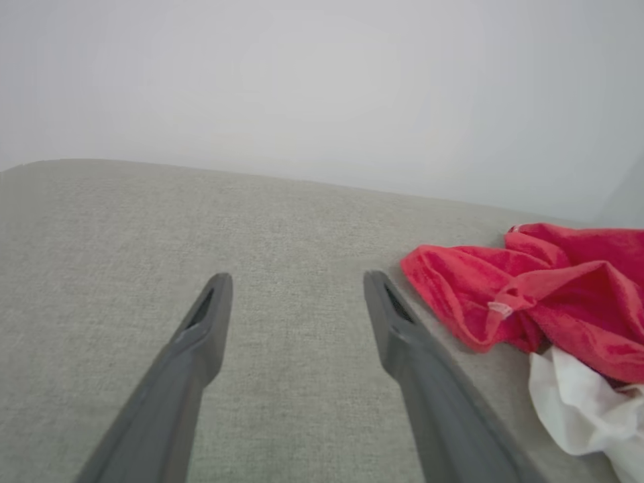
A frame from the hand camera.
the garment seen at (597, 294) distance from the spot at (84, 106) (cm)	61.5
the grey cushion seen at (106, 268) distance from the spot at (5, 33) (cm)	41.5
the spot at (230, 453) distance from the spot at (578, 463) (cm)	18.3
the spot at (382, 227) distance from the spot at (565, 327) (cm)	16.0
